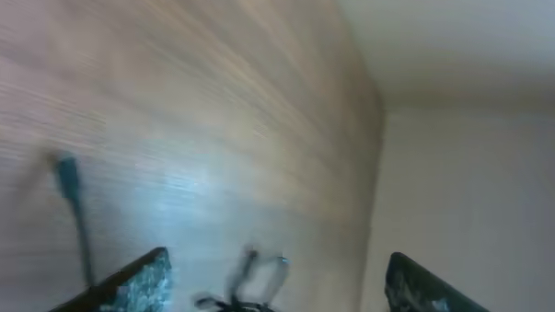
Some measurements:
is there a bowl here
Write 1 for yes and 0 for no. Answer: 0
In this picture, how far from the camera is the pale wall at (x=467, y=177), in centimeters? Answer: about 87.2 cm
